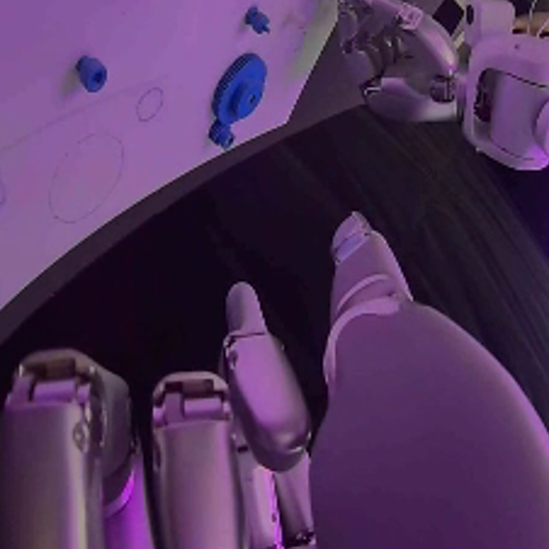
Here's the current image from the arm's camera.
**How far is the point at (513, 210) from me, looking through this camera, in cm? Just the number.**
207.3

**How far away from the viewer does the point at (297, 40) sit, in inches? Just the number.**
13.1

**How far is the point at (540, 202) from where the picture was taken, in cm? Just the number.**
202.0

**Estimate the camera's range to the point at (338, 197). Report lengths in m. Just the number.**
0.923

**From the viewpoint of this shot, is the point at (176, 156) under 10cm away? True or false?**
false

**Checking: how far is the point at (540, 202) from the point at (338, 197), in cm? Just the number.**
220.1

